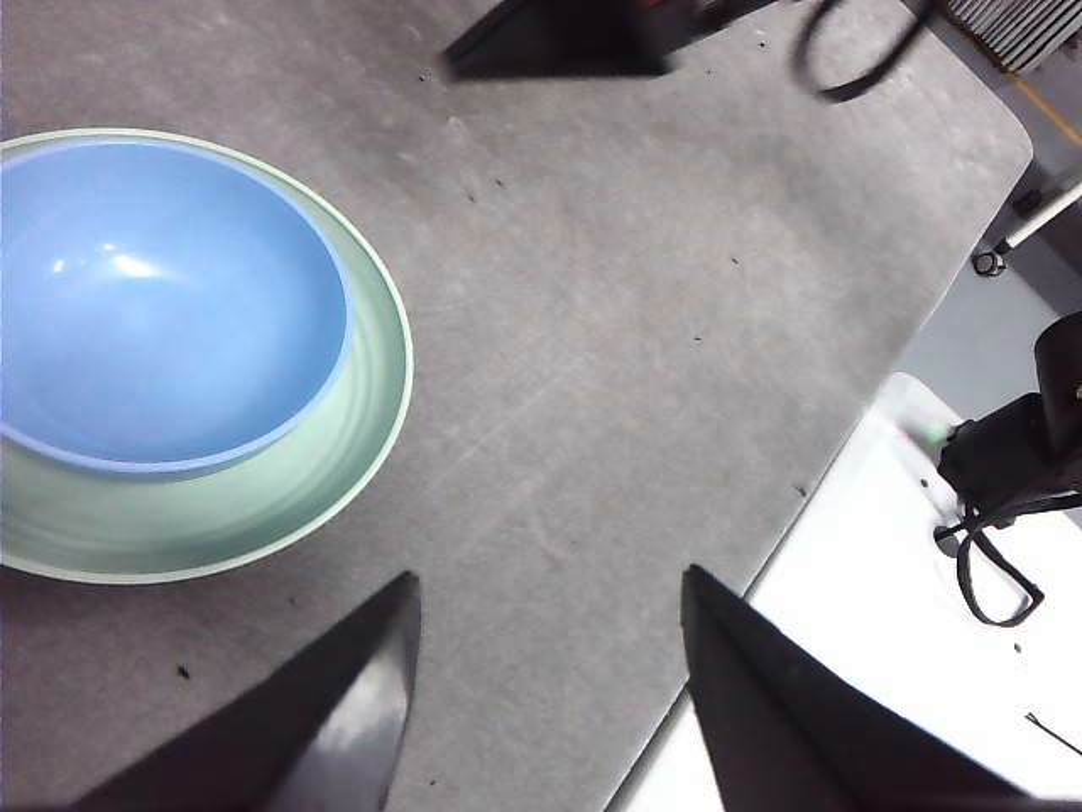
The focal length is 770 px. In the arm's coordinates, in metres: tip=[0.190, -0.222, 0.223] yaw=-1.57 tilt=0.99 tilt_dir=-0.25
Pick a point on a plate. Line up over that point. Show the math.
Plate: at (366, 425)
Spot straight below the gripper: (357, 778)
Offset right in the picture ~ -0.020 m
Offset up in the picture ~ 0.124 m
Picture right, in the arm's axes = (cos(yaw), sin(yaw)) = (cos(-1.57), sin(-1.57)) = (0.001, -1.000)
Picture up, in the arm's axes = (-sin(yaw), cos(yaw)) = (1.000, 0.001)
Move = offset right * picture right + offset up * picture up = -0.020 * (0.001, -1.000) + 0.124 * (1.000, 0.001) = (0.124, 0.020) m
Target = tip + move = (0.190, -0.222) + (0.124, 0.020) = (0.314, -0.202) m
Length of the move = sqrt(0.124**2 + 0.020**2) = 0.126 m
Already lined up (within 0.02 m)? 0.126 >= 0.02, so no
